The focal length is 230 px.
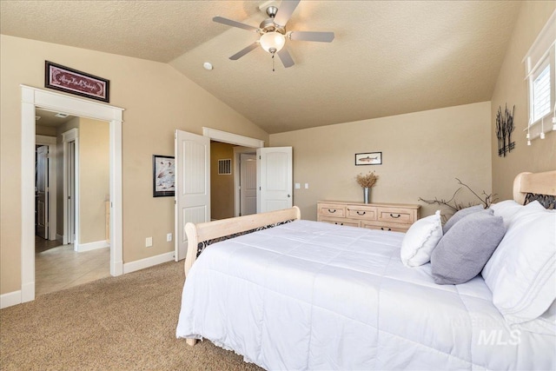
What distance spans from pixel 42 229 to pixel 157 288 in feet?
14.0

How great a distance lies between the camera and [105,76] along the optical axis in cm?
291

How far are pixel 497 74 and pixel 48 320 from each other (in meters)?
5.30

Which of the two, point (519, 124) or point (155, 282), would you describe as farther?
point (155, 282)

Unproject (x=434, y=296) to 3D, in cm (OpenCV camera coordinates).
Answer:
(65, 46, 96)

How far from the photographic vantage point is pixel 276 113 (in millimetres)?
4434

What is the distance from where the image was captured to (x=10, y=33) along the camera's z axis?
2.25 meters

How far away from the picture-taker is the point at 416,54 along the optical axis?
8.63 feet

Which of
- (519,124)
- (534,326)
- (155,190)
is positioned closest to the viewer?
(534,326)

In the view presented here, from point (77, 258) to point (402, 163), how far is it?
5518 millimetres

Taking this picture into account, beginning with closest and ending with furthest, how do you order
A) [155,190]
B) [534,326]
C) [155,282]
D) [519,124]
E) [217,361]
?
[534,326], [217,361], [519,124], [155,282], [155,190]

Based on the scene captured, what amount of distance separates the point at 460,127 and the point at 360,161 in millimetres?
1538

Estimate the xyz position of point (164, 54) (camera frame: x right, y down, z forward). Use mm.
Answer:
(-1530, -1770, 3152)

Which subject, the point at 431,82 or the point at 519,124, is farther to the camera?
the point at 431,82

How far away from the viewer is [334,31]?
2.49m

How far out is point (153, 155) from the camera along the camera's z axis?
3.37m

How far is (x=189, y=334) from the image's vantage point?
63.5 inches

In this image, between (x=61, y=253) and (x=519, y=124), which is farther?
(x=61, y=253)

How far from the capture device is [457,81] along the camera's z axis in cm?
300

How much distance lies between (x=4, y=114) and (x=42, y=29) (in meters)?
0.90

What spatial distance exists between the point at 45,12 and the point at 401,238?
3.65 meters

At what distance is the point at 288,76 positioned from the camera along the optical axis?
332 cm

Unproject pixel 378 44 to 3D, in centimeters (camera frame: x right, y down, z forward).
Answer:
(111, -156, 259)
